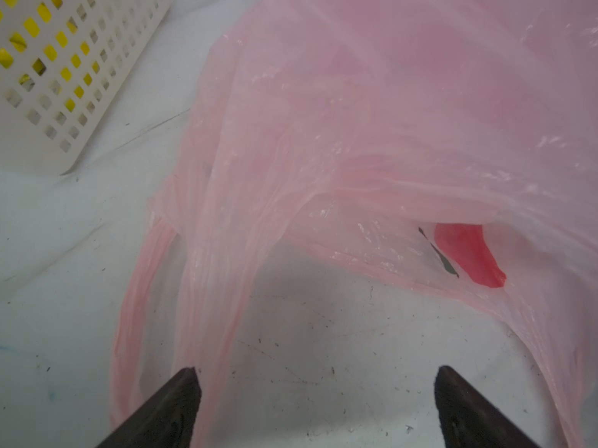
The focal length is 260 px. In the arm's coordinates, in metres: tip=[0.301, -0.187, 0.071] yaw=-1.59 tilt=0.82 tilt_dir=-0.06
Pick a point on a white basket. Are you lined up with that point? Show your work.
White basket: at (8, 120)
Where the gripper would land if it went straight down: (301, 361)
Offset right in the picture ≈ -0.162 m
Offset up in the picture ≈ 0.118 m
Picture right, in the arm's axes = (cos(yaw), sin(yaw)) = (cos(-1.59), sin(-1.59)) = (-0.019, -1.000)
Picture up, in the arm's axes = (-sin(yaw), cos(yaw)) = (1.000, -0.019)
Move = offset right × picture right + offset up × picture up = -0.162 × (-0.019, -1.000) + 0.118 × (1.000, -0.019) = (0.121, 0.160) m
Goal = tip + move = (0.301, -0.187) + (0.121, 0.160) = (0.422, -0.027) m
Length of the move = √(0.121² + 0.160²) = 0.201 m
Lined up (within 0.02 m)? 0.201 ≥ 0.02, so no
